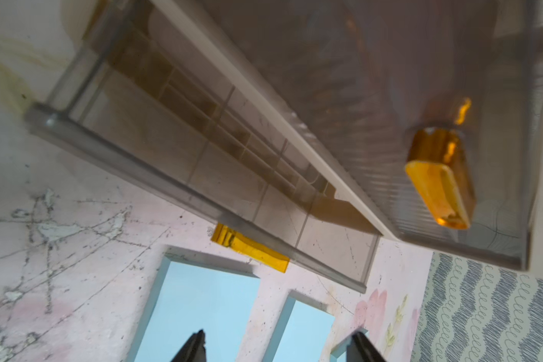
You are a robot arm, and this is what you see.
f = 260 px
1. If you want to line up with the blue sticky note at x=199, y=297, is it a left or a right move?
left
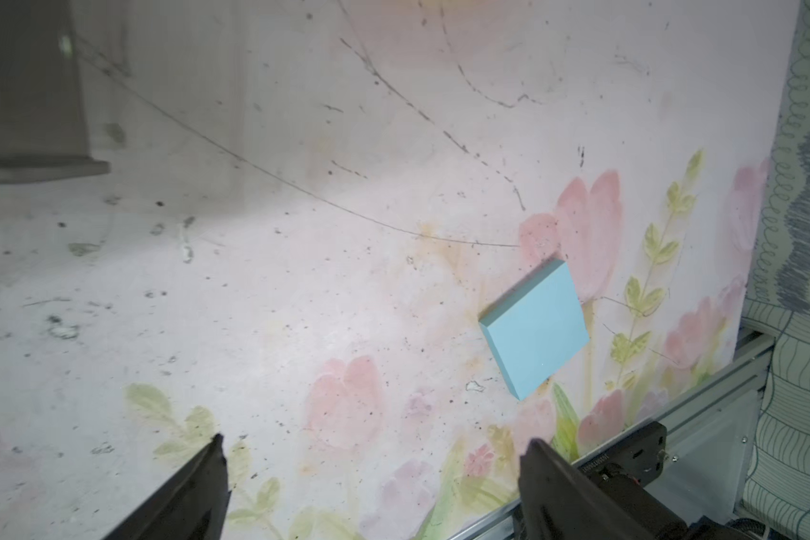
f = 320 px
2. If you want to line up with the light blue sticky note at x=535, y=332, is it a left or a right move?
right
